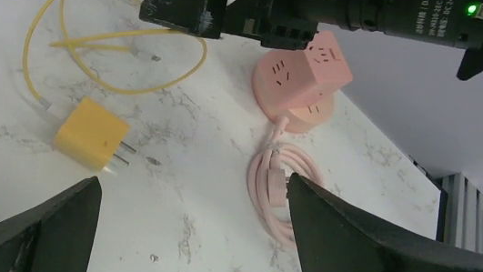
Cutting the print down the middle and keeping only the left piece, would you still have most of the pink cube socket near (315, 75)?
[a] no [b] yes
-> [a]
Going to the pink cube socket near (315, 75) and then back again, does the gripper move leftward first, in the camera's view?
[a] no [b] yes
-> [a]
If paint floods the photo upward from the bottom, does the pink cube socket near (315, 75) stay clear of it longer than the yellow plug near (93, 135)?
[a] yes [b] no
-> [a]
